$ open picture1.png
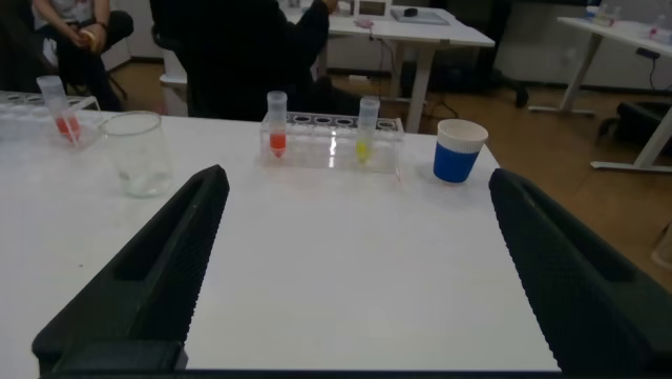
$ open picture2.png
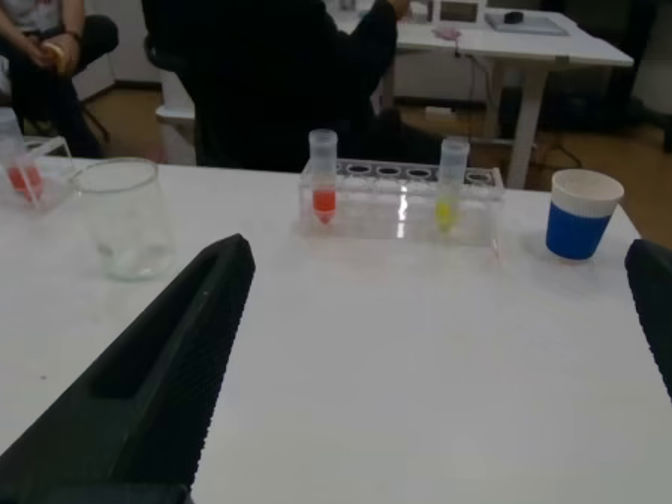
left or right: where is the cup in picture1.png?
Right.
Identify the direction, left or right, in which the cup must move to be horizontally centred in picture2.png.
Left.
